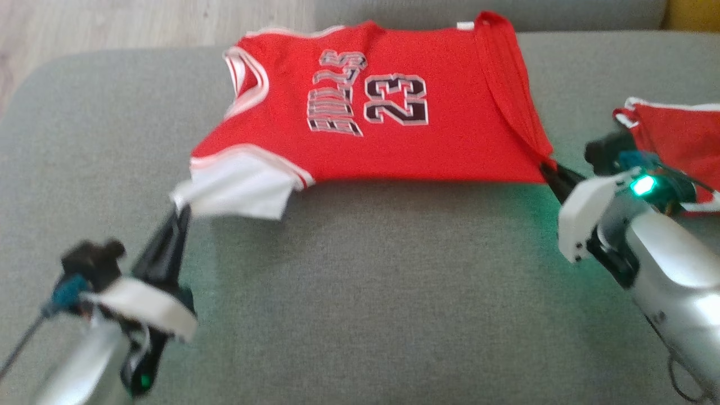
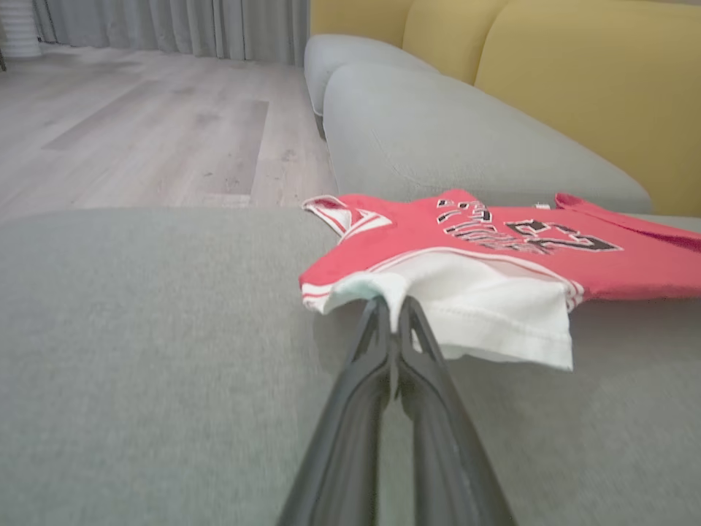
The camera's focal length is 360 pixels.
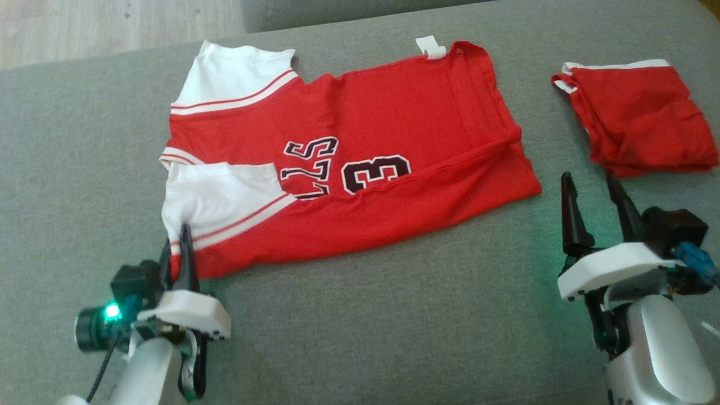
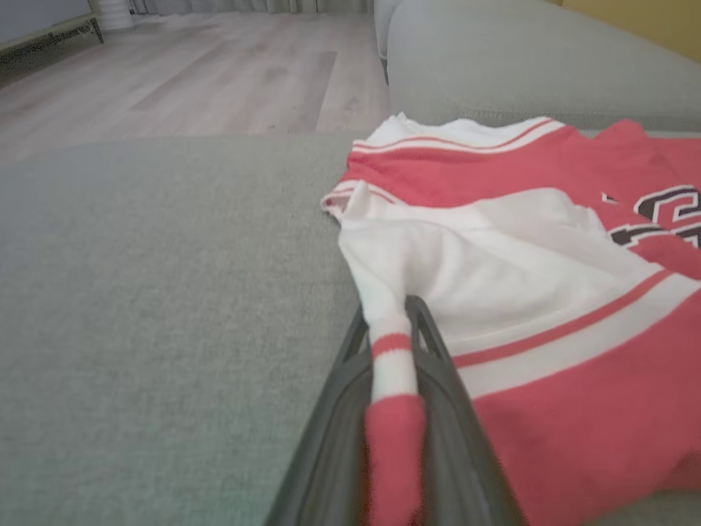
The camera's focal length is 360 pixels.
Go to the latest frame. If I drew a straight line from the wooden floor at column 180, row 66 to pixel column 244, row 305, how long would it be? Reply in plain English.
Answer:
approx 212.8 centimeters
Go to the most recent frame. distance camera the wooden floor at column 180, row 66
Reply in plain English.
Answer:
186.5 centimeters from the camera.
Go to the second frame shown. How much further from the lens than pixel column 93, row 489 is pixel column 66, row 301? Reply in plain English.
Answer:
Pixel column 66, row 301 sits 8.9 centimeters further back.
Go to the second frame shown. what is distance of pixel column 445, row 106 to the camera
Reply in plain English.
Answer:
Depth: 84.0 centimeters.
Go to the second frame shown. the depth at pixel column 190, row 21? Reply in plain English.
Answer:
Approximately 296.1 centimeters.
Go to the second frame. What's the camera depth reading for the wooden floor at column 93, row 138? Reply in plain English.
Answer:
Maybe 143.0 centimeters.
